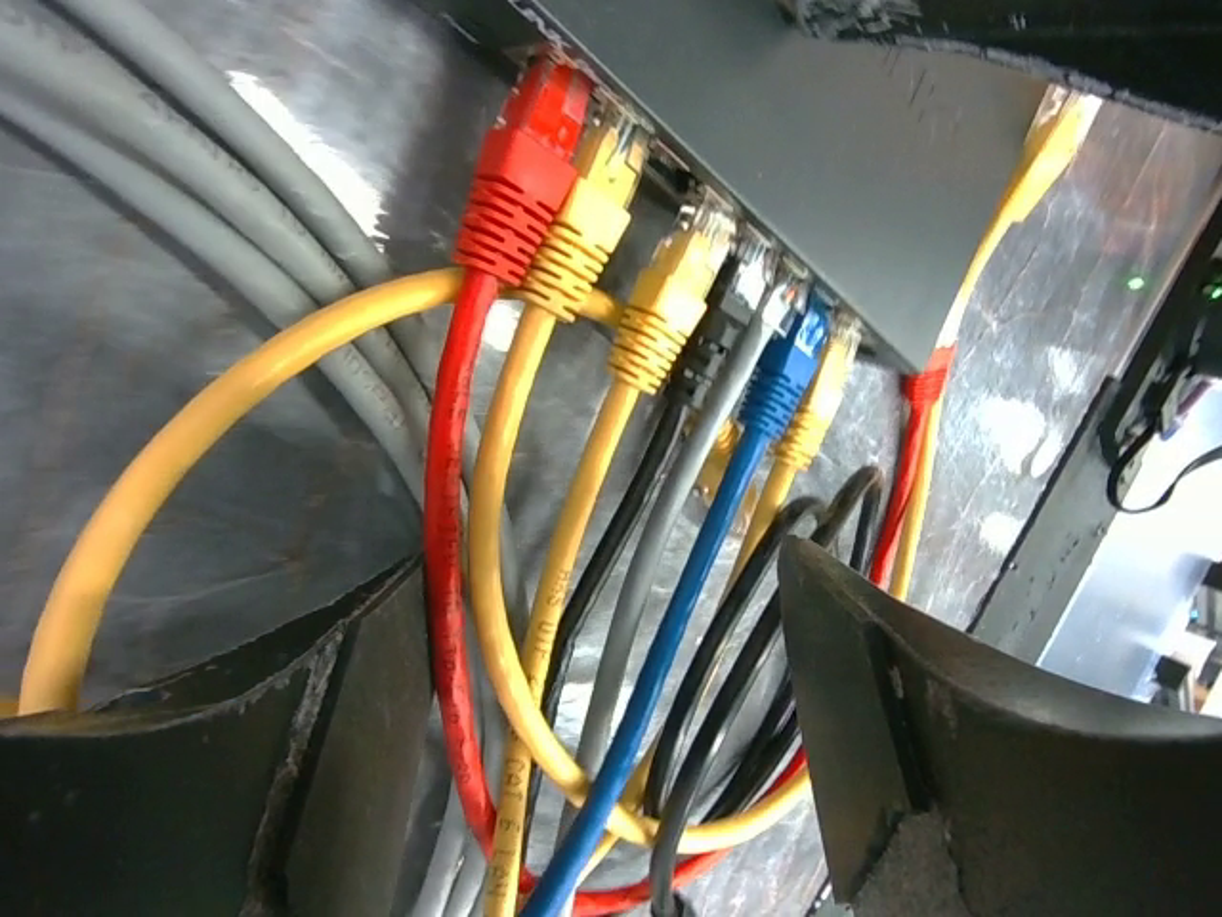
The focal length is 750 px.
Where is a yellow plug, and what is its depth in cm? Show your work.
Pixel: (663, 310)
Opposite edges: (643, 273), (704, 307)
Size in the image = sqrt((704 - 643)^2 + (307 - 273)^2) = 70 px
Real size ≈ 1.4 cm
Depth = focal length * real size / size in the image = 750 * 1.4 / 70 = 15.0 cm
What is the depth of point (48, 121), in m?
0.093
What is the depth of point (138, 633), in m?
0.119
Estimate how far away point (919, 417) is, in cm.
25.4
